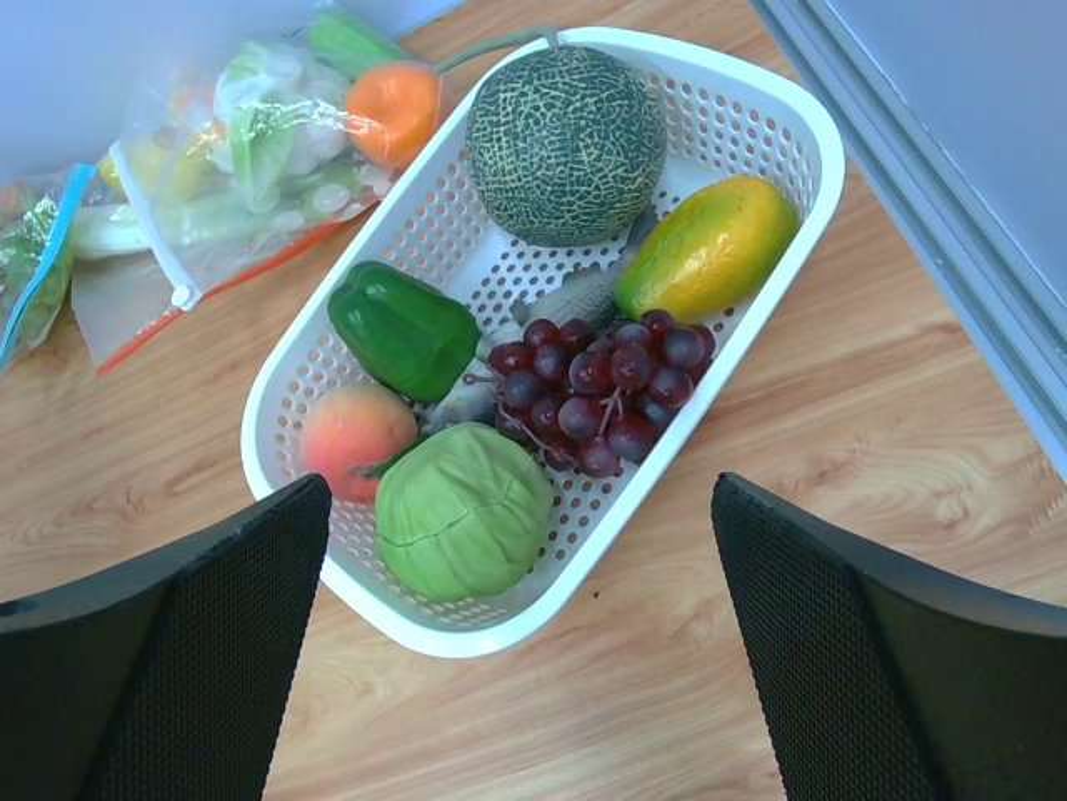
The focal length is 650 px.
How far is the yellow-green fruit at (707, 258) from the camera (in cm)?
36.3
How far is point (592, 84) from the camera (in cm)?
34.1
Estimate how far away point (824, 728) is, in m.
0.09
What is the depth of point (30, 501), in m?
0.56
